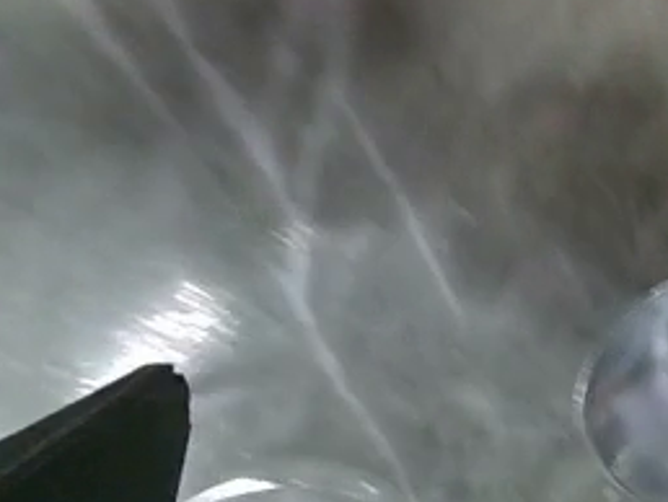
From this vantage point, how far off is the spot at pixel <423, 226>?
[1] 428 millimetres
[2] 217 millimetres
2
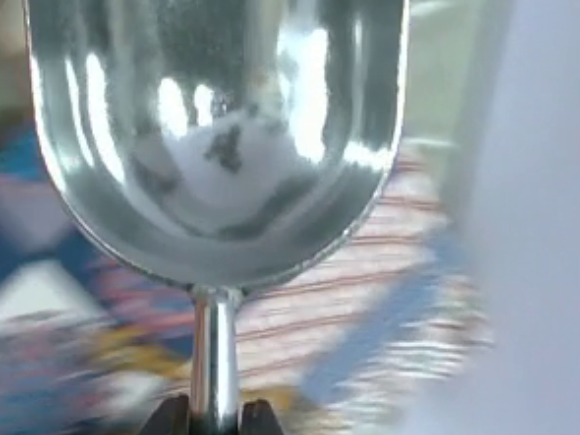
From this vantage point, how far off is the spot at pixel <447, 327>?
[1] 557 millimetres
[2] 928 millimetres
1
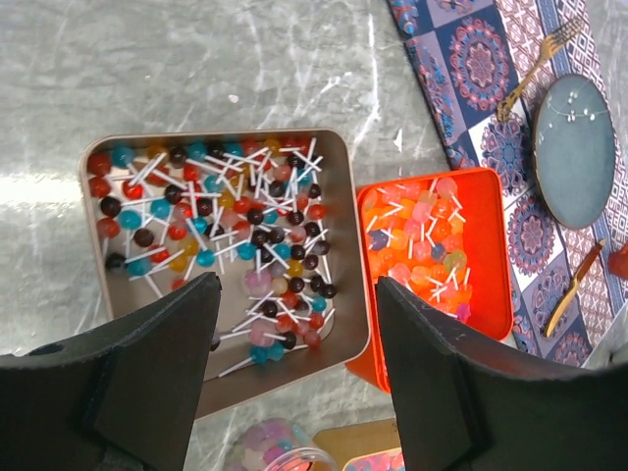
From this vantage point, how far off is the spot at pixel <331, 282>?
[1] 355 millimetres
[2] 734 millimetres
1
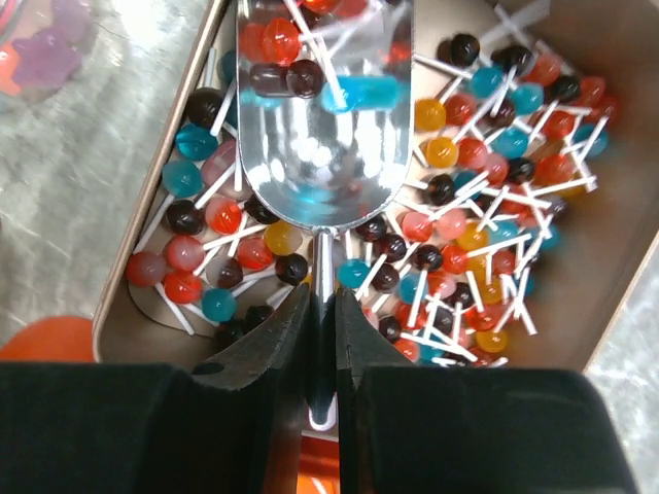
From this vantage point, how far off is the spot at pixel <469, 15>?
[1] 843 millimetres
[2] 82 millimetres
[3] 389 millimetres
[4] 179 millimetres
4
